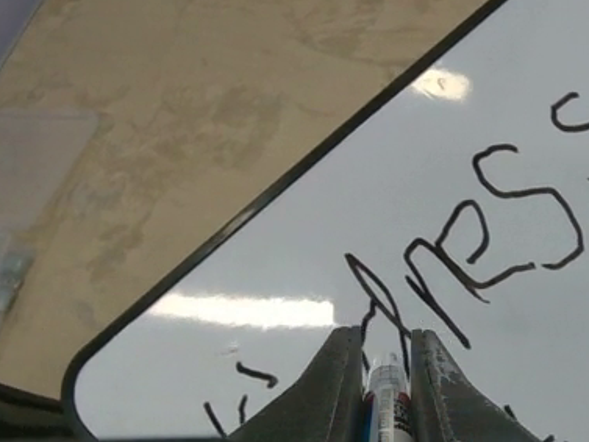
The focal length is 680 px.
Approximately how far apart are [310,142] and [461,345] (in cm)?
29.8

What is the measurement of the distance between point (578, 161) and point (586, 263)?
45 mm

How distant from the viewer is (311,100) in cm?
57.4

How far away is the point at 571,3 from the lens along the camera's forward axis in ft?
0.949

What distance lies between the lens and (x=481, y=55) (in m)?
0.294

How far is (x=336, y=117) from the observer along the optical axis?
55.3cm

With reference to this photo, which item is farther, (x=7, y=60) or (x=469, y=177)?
(x=7, y=60)

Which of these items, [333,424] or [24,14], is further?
[24,14]

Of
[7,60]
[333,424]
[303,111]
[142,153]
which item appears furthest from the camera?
[7,60]

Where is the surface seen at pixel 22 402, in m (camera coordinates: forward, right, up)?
(0.390, -0.145, -0.098)

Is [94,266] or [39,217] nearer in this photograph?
[94,266]

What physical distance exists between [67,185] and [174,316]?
399 mm

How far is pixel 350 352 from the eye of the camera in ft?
0.399

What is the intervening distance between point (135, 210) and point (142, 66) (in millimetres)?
169

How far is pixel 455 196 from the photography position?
291mm

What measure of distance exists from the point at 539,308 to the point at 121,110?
1.648ft

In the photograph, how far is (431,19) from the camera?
1.825 feet

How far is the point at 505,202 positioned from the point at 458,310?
5.1 centimetres

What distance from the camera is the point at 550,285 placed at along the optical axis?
0.283 meters

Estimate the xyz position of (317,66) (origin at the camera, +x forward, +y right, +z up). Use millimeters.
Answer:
(591, 22, 133)

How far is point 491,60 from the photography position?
293mm

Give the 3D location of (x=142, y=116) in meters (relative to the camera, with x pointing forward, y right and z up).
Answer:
(0.662, -0.138, 0.097)

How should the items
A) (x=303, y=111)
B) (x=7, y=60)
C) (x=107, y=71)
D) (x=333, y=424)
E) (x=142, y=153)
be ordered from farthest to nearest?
1. (x=7, y=60)
2. (x=107, y=71)
3. (x=142, y=153)
4. (x=303, y=111)
5. (x=333, y=424)
